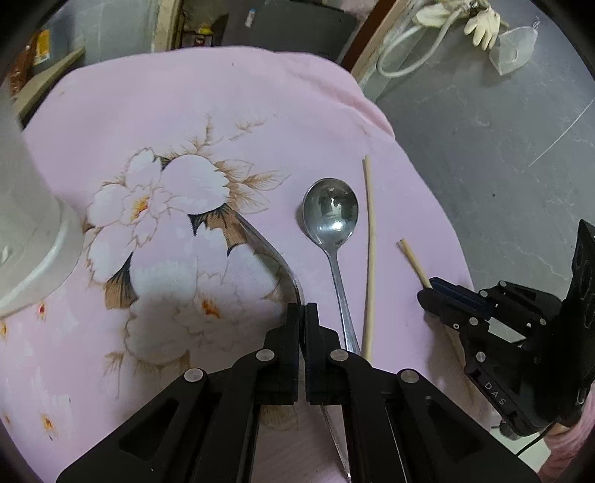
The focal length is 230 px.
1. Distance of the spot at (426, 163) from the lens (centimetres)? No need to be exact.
around 68cm
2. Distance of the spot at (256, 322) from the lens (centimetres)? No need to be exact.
around 11cm
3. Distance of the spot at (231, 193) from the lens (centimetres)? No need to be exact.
around 14cm
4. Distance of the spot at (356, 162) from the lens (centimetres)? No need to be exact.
around 20cm
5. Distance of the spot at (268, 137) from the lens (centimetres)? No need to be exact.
around 18cm
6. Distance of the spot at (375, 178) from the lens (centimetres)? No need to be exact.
around 20cm
